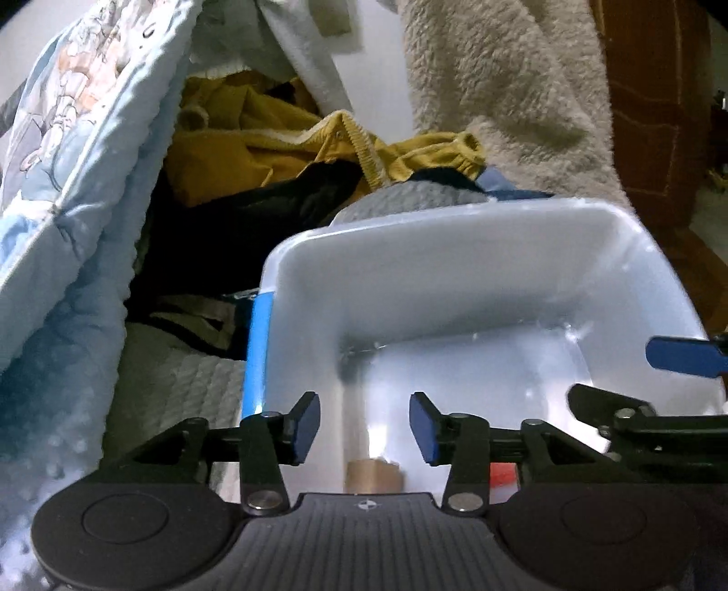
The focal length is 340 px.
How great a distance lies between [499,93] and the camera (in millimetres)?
317

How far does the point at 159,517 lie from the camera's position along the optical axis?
0.05m

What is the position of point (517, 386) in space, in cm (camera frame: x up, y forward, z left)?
(-5.8, 28.0, -14.0)

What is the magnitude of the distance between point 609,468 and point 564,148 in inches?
16.62

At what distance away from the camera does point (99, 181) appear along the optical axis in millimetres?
168

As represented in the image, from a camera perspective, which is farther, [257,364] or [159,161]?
[159,161]

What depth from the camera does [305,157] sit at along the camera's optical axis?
1.152 feet

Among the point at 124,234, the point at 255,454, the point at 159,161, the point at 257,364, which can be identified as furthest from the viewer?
the point at 159,161

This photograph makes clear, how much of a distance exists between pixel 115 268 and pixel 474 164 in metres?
0.37

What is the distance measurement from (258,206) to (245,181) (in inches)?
1.32

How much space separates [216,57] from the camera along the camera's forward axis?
1.131 feet

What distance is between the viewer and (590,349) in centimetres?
26.5

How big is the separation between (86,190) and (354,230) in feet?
0.64

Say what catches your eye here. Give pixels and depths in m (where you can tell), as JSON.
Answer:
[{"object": "translucent bin", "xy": [455, 255], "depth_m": 0.234}, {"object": "light blue quilt", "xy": [68, 191]}]

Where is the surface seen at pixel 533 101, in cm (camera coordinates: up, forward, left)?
(26.1, 29.8, -20.0)

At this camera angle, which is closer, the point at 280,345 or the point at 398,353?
the point at 280,345

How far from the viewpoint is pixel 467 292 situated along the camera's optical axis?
0.871 ft

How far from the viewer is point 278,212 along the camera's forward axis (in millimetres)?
312
